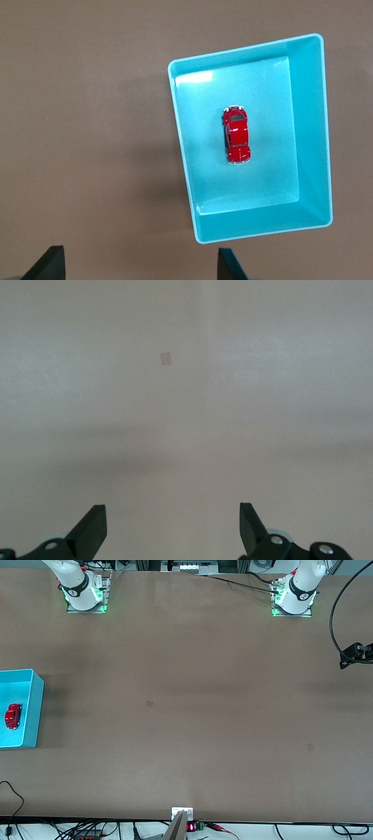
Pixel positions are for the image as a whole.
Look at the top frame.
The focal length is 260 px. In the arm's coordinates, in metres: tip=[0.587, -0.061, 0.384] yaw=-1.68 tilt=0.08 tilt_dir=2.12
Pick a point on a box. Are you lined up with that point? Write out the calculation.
Box: at (312, 132)
Spot straight below the gripper: (165, 157)
Gap right in the picture: about 0.264 m
Gap up in the picture: about 0.056 m
Picture right, in the arm's axes = (cos(yaw), sin(yaw)) = (cos(-1.68), sin(-1.68)) = (-0.109, -0.994)
Picture up, in the arm's axes = (-sin(yaw), cos(yaw)) = (0.994, -0.109)
Move = gap right * picture right + gap up * picture up = 0.264 * (-0.109, -0.994) + 0.056 * (0.994, -0.109) = (0.027, -0.269) m
Goal = tip + move = (0.587, -0.061) + (0.027, -0.269) = (0.614, -0.330) m
Distance to move = sqrt(0.027^2 + (-0.269)^2) = 0.270 m
Lined up (within 0.02 m)? 0.270 >= 0.02, so no
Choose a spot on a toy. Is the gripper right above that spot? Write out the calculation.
Toy: at (237, 134)
Spot straight below the gripper: (165, 157)
Gap right in the picture: about 0.136 m
Gap up in the picture: about 0.051 m
Picture right, in the arm's axes = (cos(yaw), sin(yaw)) = (cos(-1.68), sin(-1.68)) = (-0.109, -0.994)
Picture up, in the arm's axes = (-sin(yaw), cos(yaw)) = (0.994, -0.109)
Move = gap right * picture right + gap up * picture up = 0.136 * (-0.109, -0.994) + 0.051 * (0.994, -0.109) = (0.036, -0.141) m
Goal = tip + move = (0.587, -0.061) + (0.036, -0.141) = (0.623, -0.202) m
Distance to move = sqrt(0.036^2 + (-0.141)^2) = 0.146 m
Lined up (within 0.02 m)? 0.146 >= 0.02, so no
